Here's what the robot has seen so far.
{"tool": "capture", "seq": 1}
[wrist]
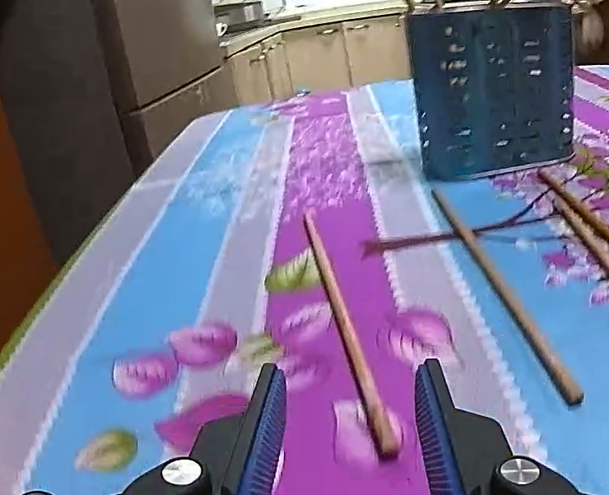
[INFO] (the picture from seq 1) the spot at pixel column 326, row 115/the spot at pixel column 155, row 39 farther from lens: spot at pixel column 155, row 39
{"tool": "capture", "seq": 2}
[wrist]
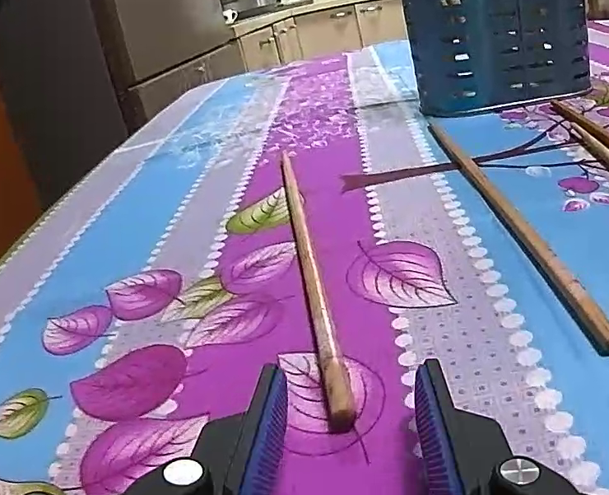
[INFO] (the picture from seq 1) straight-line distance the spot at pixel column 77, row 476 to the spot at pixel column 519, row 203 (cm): 34
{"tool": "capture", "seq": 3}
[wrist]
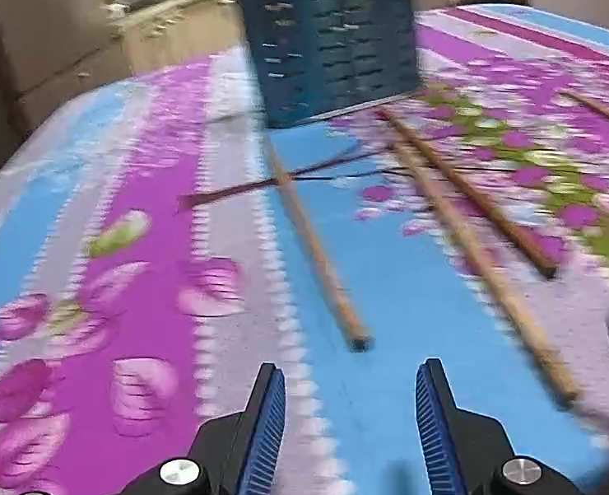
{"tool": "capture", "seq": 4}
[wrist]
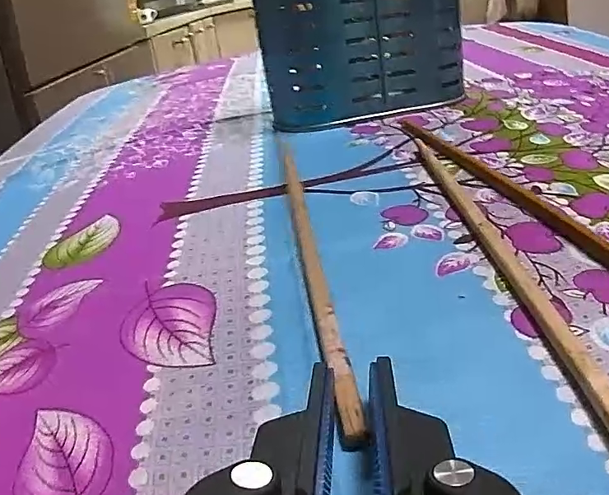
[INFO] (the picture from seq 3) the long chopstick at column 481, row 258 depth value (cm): 21
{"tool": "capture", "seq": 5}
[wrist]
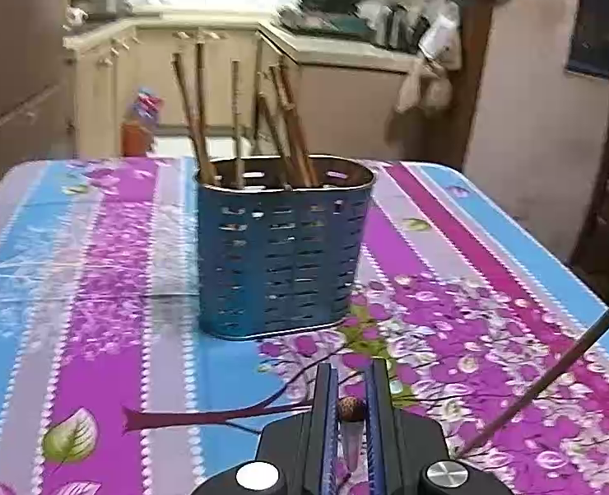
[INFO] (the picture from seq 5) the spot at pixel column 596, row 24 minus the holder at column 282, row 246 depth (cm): 119
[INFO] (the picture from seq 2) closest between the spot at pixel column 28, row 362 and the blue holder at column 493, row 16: spot at pixel column 28, row 362
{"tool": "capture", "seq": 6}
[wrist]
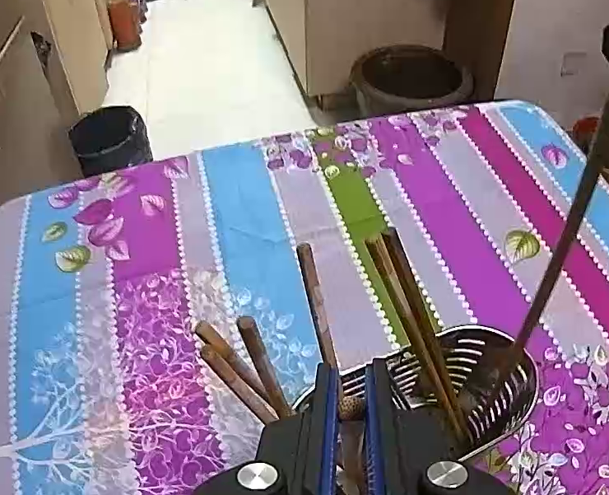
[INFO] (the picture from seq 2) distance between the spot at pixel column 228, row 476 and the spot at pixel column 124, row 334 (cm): 14
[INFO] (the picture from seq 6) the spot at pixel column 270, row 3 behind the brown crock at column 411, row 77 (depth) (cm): 60
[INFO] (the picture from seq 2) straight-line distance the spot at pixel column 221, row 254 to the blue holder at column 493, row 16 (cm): 25
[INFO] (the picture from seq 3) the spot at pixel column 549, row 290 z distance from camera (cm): 19
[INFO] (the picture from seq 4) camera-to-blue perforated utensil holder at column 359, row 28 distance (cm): 31
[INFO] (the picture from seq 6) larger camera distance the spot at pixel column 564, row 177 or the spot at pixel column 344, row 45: spot at pixel column 344, row 45
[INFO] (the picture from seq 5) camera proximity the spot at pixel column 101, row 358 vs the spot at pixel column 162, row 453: spot at pixel column 162, row 453
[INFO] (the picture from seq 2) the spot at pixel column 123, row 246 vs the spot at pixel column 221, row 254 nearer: spot at pixel column 221, row 254
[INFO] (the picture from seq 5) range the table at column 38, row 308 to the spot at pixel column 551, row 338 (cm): 52
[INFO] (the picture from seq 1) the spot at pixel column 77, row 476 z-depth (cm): 20
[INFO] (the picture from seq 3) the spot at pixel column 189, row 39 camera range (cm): 300
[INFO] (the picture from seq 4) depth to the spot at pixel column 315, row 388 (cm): 11
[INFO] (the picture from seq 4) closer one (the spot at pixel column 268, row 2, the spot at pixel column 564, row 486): spot at pixel column 564, row 486
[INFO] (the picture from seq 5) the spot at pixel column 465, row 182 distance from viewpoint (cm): 85
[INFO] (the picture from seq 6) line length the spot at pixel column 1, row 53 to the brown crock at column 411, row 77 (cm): 130
